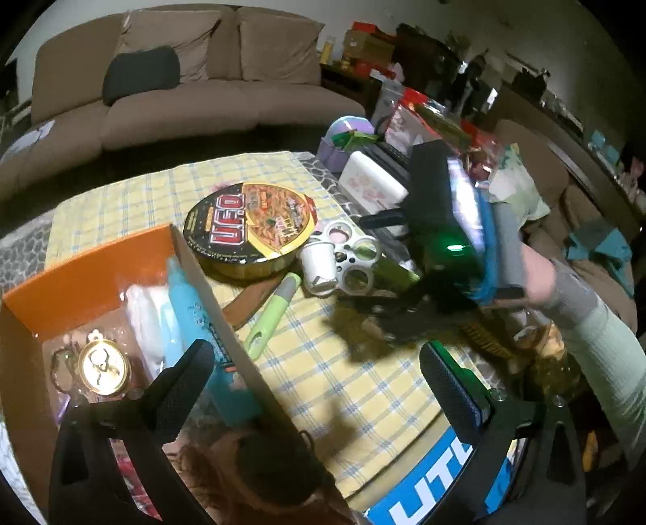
<question>Which is closer to where the photo was taken from, the surface at (386, 134) or the surface at (477, 242)?</question>
<answer>surface at (477, 242)</answer>
<question>Is the surface at (350, 479) farther from the camera than the surface at (254, 192), or is it the other way around?</question>
<answer>surface at (254, 192)</answer>
<question>Could you check which is nearer to the camera, the surface at (392, 125) or the surface at (445, 250)?</question>
<answer>surface at (445, 250)</answer>
